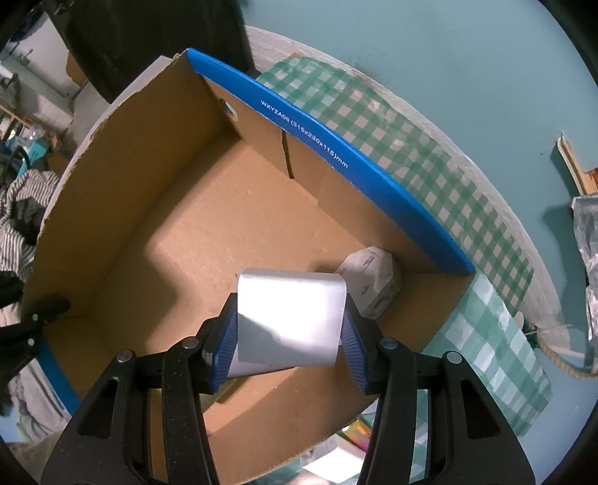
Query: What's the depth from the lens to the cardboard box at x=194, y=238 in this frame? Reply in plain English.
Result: Depth: 20.5 centimeters.
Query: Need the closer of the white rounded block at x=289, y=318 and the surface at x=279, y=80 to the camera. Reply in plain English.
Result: I'd say the white rounded block at x=289, y=318.
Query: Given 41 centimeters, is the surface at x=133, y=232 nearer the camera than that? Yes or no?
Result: Yes
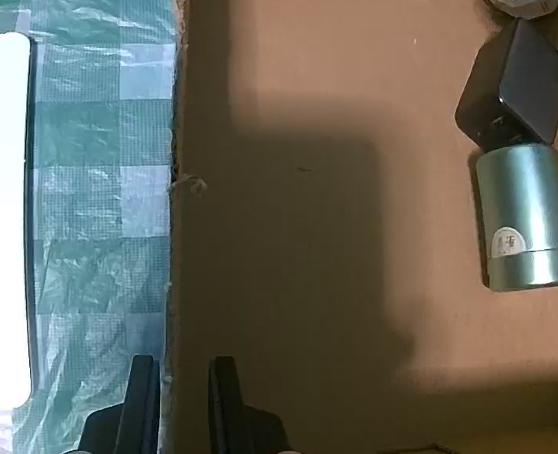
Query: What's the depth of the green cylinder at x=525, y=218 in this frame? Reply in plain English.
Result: Depth: 19.7 centimeters.
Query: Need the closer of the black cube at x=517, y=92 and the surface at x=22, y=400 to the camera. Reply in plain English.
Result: I'd say the surface at x=22, y=400.
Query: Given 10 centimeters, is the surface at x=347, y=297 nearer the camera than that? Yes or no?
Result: No
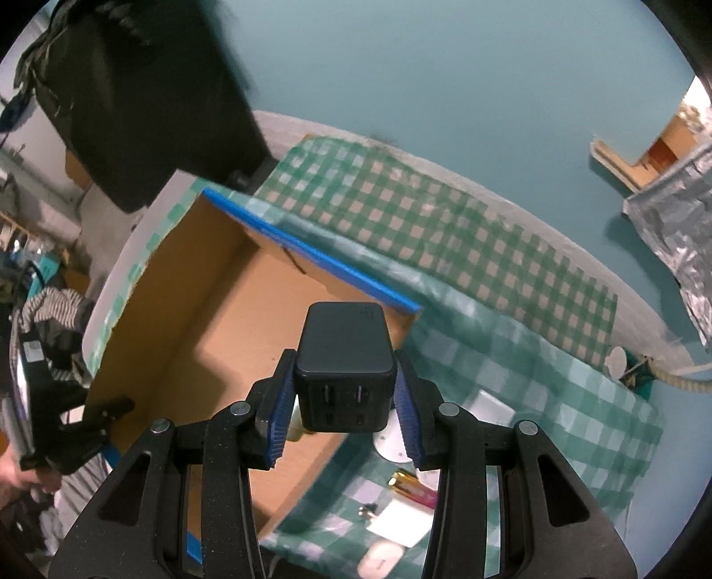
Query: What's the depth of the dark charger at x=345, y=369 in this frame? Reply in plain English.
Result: Depth: 9.2 centimeters.
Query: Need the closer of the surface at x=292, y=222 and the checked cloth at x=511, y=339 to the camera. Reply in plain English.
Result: I'd say the checked cloth at x=511, y=339.
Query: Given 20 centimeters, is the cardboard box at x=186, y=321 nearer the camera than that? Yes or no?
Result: No
